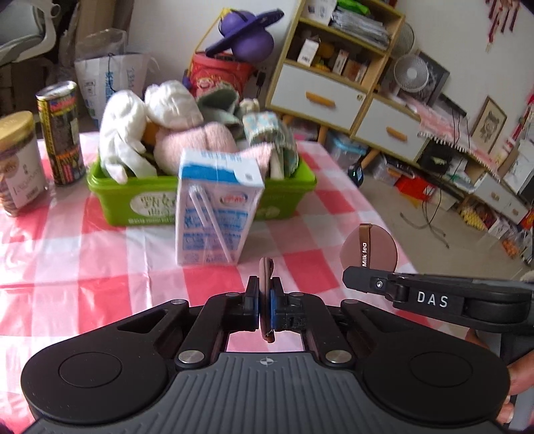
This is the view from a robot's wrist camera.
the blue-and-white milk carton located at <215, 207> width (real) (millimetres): 62
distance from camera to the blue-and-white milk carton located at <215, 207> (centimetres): 18.9
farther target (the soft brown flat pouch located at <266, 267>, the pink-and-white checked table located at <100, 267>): pink-and-white checked table
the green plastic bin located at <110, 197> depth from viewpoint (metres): 0.203
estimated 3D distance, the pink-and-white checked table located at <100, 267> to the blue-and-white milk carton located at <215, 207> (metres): 0.132
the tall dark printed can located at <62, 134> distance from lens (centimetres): 20.3
